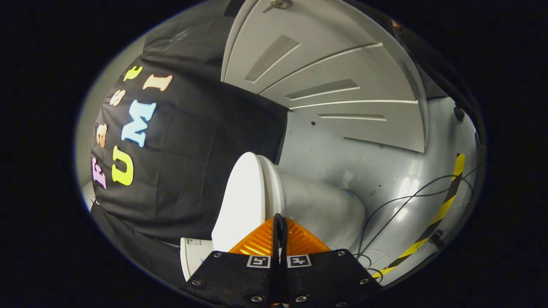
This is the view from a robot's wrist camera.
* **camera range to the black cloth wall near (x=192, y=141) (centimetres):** 86.9
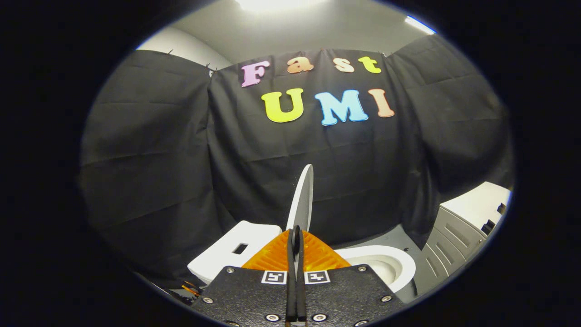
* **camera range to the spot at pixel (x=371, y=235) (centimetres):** 114.2
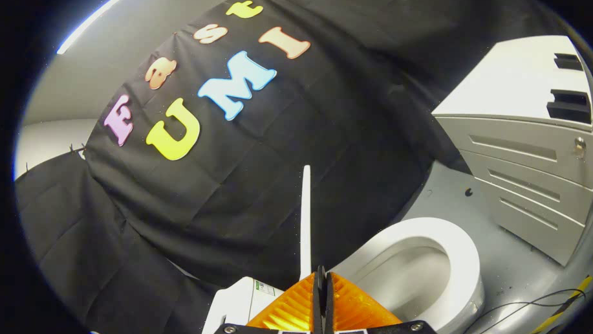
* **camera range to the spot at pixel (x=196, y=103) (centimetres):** 100.6
